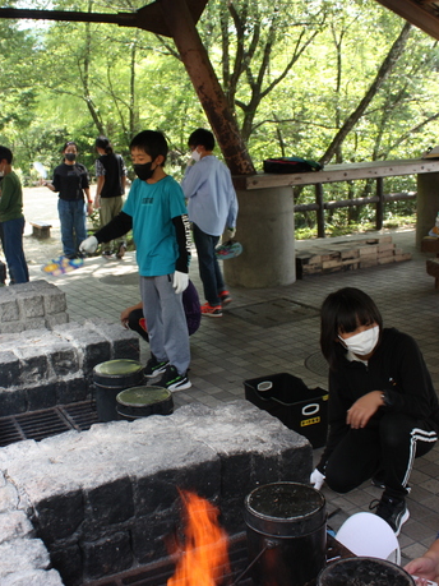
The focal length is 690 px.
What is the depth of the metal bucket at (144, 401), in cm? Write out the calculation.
Edge pixels: (116, 406), (172, 397)
Real size ≈ 29.1 cm
Apparent size = √((172 − 116)² + (406 − 397)²) = 57 px
Depth = focal length × real size / apparent size = 690 × 29.1 / 57 = 352.3 cm
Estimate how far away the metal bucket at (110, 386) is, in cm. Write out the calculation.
Edge pixels: (117, 359), (117, 420)
Real size ≈ 35.0 cm
Apparent size = 420 − 359 = 61 px
Depth = focal length × real size / apparent size = 690 × 35.0 / 61 = 395.9 cm
